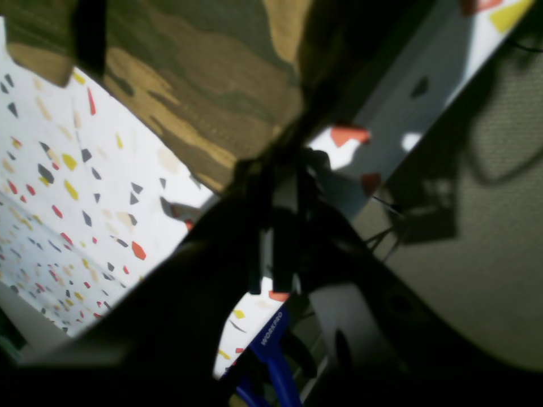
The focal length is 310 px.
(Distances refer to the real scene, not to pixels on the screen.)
(1) What is the Euclidean distance between the spot at pixel column 418, row 58 and the spot at pixel column 355, row 109?
Solution: roughly 0.024 metres
(2) Work out how far the spot at pixel column 431, row 98 is from the camera's viewpoint.
Solution: roughly 0.096 metres
(3) Measure how far the spot at pixel column 417, row 46 and the spot at pixel column 59, row 161 are from each other.
Solution: roughly 0.225 metres
